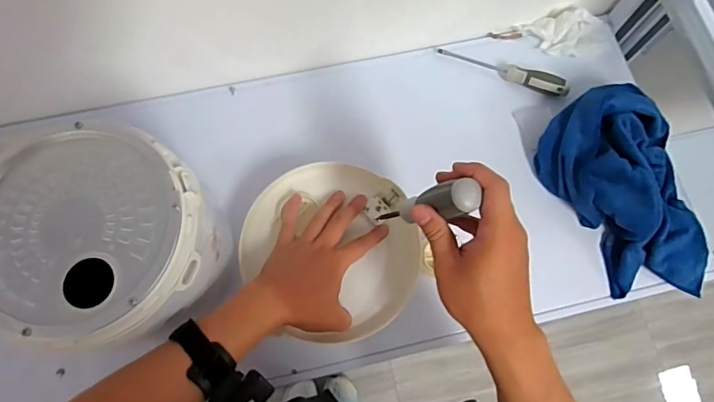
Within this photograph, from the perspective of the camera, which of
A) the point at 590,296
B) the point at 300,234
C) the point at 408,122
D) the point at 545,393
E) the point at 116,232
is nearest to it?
the point at 545,393

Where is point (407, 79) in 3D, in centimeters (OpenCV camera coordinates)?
(7.4, -17.7, 69.6)

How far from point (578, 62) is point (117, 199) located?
2.071ft

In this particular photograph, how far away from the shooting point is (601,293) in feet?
2.017

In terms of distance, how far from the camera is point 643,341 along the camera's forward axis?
5.136 ft

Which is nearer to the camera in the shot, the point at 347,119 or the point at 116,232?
the point at 116,232

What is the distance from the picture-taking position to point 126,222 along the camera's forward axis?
41.6 centimetres

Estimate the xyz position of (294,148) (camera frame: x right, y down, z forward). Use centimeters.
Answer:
(-8.8, -7.5, 67.4)

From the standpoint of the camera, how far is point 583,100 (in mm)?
619

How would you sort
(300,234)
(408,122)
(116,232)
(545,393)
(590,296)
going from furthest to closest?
(408,122) > (590,296) > (300,234) > (116,232) > (545,393)

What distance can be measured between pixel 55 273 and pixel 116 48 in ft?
1.237

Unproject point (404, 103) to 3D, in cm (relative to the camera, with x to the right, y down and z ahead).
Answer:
(7.0, -14.2, 69.7)

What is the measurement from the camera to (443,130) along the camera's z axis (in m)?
0.695

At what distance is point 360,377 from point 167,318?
1126 millimetres

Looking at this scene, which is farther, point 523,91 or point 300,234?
point 523,91

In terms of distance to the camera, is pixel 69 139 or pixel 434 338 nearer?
pixel 69 139

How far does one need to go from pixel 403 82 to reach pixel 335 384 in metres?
1.003

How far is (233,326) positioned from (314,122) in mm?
337

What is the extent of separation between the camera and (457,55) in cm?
69.9

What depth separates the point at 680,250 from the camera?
59.4cm

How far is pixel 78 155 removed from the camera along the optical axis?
1.397 feet

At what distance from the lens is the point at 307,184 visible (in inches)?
23.15

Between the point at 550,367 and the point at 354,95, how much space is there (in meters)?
0.452
